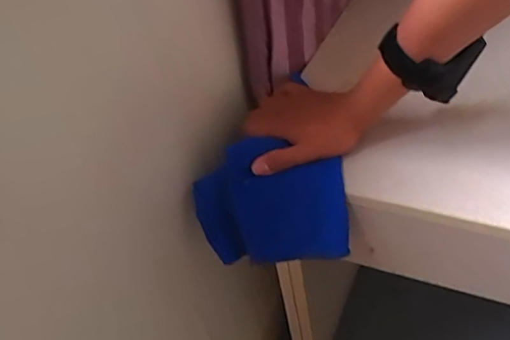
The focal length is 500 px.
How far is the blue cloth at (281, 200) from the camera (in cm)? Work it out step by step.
Opposite edges: (193, 201), (345, 201)
Physical size ≈ 15.0 cm
Size in pixels = 345 - 193 = 152 px
Depth = focal length × physical size / size in pixels = 500 × 15.0 / 152 = 49.3 cm
